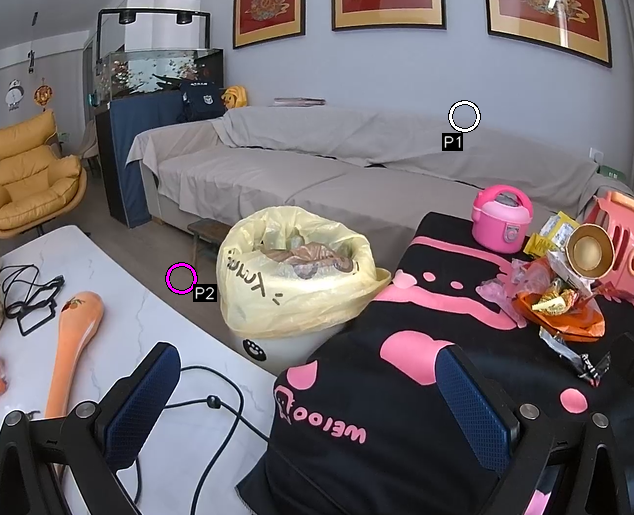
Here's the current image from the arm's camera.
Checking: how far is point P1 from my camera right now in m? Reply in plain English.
It's about 1.283 metres away.

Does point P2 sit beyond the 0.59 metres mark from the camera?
Yes

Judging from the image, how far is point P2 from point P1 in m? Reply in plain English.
approx 1.620 metres

